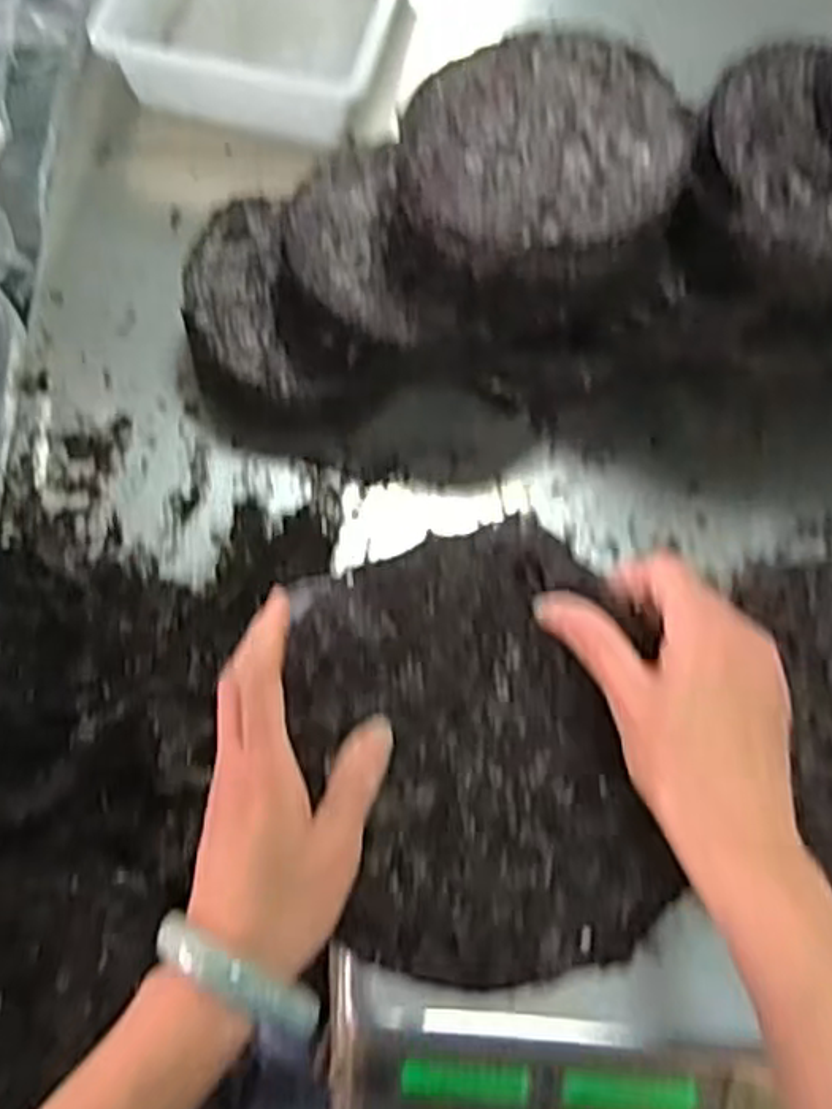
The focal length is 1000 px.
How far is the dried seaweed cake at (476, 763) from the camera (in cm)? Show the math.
Edge pixels: (491, 524), (491, 991)
Actual size ≈ 21.8 cm
Size in pixels = 991 − 524 = 467 px
Depth = focal length × actual size ÷ size in pixels = 1000 × 21.8 ÷ 467 = 46.7 cm
